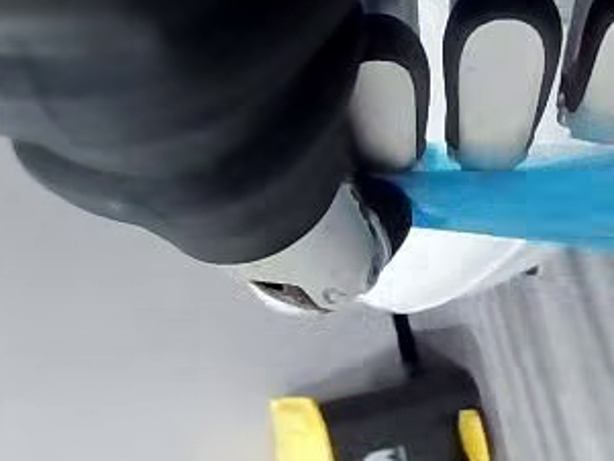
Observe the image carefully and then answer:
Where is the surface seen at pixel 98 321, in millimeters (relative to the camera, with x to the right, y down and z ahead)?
(-498, 218, 1567)

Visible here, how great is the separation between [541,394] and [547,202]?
1185mm

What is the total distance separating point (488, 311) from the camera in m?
1.301

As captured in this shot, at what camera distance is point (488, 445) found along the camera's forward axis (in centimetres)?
135.3

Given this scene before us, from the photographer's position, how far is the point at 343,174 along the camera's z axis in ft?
0.290

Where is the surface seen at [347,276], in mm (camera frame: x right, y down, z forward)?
(7, 7, 96)

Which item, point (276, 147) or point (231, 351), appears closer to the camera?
point (276, 147)

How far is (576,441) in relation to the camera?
1070 mm

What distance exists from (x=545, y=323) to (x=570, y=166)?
110.6 centimetres

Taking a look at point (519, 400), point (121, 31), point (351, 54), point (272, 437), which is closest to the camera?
point (121, 31)

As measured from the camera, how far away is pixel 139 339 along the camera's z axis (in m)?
1.571

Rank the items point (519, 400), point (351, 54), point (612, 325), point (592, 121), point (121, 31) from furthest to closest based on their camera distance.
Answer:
1. point (519, 400)
2. point (612, 325)
3. point (592, 121)
4. point (351, 54)
5. point (121, 31)

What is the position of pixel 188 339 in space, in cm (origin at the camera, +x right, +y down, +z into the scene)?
(-29.1, 27.2, 159.2)

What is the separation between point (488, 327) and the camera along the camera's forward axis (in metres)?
1.311

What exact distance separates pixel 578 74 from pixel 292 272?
55mm

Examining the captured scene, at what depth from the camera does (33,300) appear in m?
1.555

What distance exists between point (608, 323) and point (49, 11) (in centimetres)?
104.4

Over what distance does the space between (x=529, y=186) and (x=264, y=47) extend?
0.179 ft

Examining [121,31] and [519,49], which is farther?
[519,49]

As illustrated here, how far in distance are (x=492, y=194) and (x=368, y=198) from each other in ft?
0.066

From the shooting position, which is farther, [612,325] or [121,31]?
[612,325]

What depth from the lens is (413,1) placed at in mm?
97

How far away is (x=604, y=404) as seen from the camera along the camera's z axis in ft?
3.222
